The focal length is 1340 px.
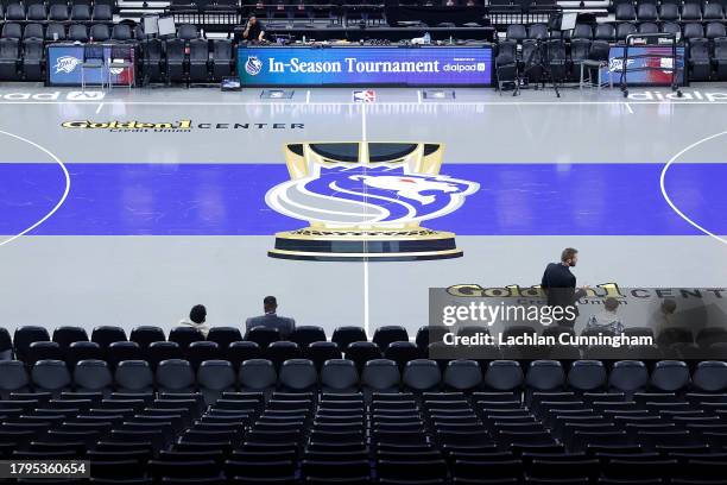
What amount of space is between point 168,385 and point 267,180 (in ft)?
39.2

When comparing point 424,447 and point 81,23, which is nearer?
point 424,447

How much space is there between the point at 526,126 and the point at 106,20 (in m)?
15.2

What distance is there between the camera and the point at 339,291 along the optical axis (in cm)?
2197

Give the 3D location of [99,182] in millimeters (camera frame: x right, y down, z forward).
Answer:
(-5538, -1257, 28156)

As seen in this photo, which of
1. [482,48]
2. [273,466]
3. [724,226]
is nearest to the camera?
[273,466]

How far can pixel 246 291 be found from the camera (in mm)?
21938

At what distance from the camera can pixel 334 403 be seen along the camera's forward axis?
607 inches

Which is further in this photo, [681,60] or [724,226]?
[681,60]

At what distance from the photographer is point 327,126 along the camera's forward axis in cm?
3266

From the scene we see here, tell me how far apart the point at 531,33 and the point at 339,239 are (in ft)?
58.8

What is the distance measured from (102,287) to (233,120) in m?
12.5

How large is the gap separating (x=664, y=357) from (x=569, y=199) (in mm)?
9885

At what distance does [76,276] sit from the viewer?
2256 centimetres

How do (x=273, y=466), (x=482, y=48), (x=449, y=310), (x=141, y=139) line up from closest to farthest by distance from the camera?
(x=273, y=466) < (x=449, y=310) < (x=141, y=139) < (x=482, y=48)

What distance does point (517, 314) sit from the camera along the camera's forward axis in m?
20.0

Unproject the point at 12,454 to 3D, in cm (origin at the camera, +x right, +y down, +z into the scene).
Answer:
(-315, 191, 1208)

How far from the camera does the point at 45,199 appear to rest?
1059 inches

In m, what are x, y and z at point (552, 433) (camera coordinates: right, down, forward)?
(2.07, 2.08, 14.69)

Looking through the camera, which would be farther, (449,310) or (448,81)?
(448,81)

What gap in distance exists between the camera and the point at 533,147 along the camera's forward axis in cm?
3097

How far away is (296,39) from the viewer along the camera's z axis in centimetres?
4009

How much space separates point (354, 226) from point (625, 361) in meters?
9.01
